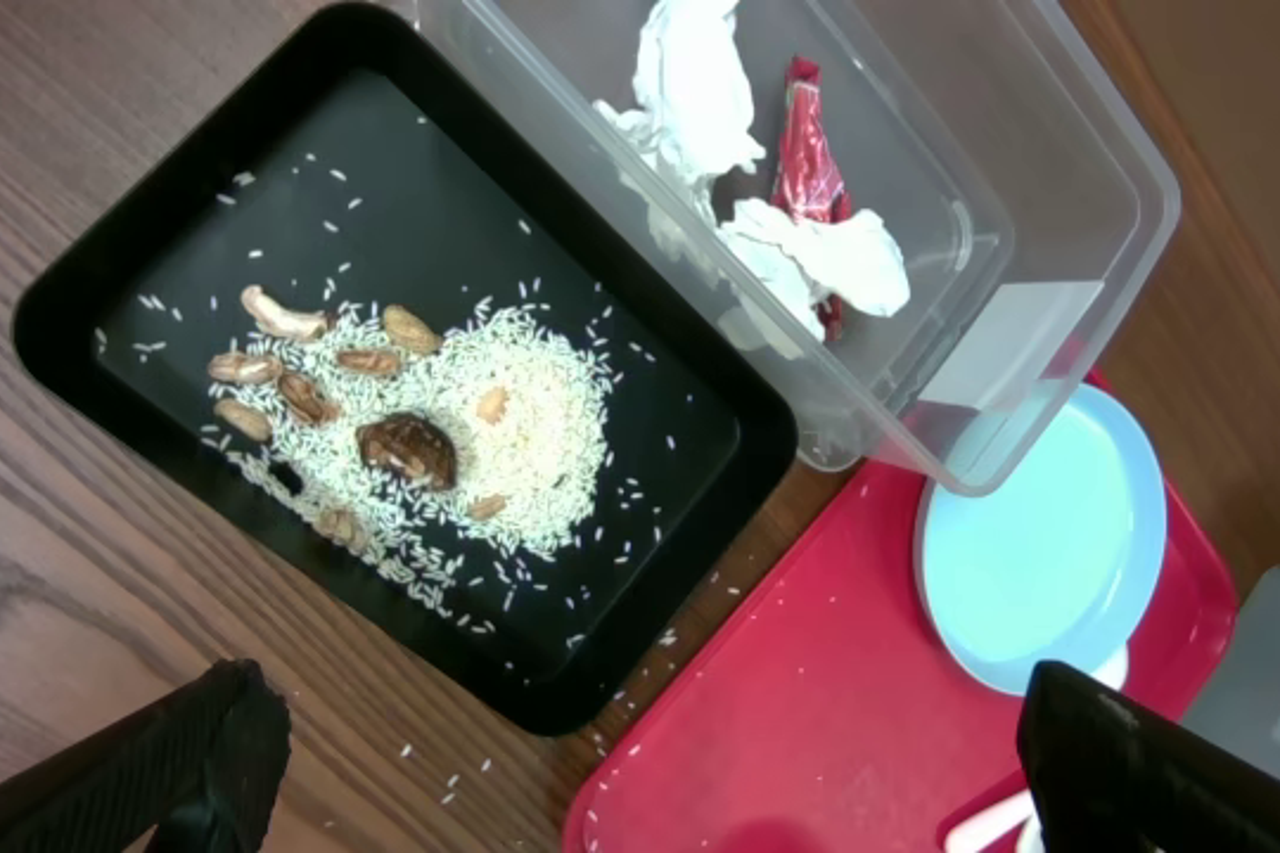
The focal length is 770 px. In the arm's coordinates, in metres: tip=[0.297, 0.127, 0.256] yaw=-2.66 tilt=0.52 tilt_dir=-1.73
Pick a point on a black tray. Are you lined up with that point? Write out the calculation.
Black tray: pixel (354, 98)
Going straight down, the gripper lands at: (458, 478)
Gap right in the image ≈ -0.043 m
Gap up in the image ≈ 0.161 m
Image right, in the arm's axes = (cos(yaw), sin(yaw)) = (cos(-2.66), sin(-2.66)) = (-0.886, -0.463)
Image up, in the arm's axes = (-sin(yaw), cos(yaw)) = (0.463, -0.886)
Move = gap right * image right + gap up * image up = -0.043 * (-0.886, -0.463) + 0.161 * (0.463, -0.886) = (0.113, -0.123) m
Target = tip + move = (0.297, 0.127) + (0.113, -0.123) = (0.410, 0.004) m
Length of the move = sqrt(0.113^2 + (-0.123)^2) = 0.167 m
Lined up (within 0.02 m)? 0.167 >= 0.02, so no
